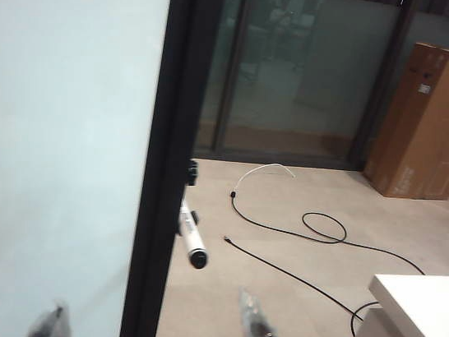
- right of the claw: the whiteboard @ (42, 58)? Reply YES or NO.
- NO
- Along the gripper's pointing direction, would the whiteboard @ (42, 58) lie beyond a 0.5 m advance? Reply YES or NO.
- NO
